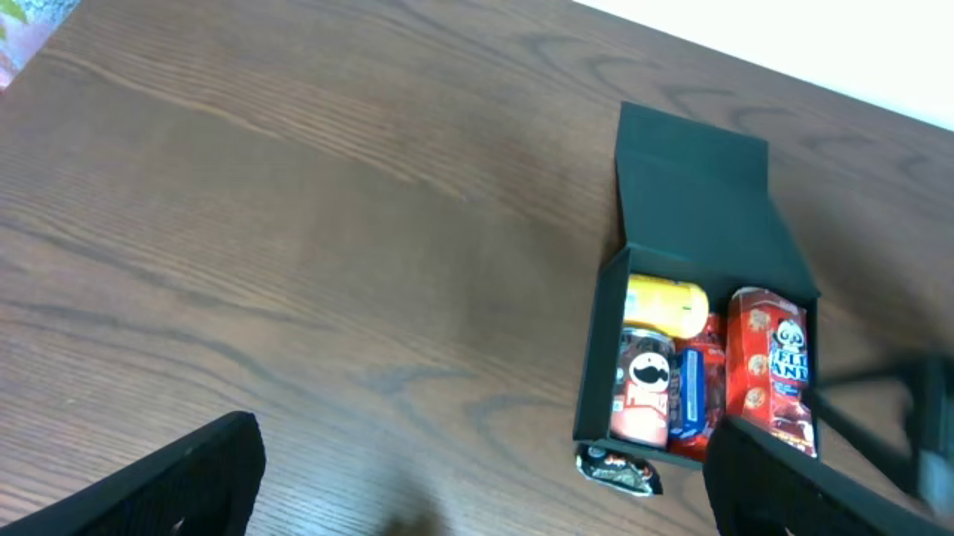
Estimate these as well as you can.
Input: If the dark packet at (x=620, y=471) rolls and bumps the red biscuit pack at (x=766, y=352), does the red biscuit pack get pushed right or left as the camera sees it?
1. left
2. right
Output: 2.
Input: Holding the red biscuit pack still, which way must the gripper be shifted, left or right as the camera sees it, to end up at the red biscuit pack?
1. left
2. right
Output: 2.
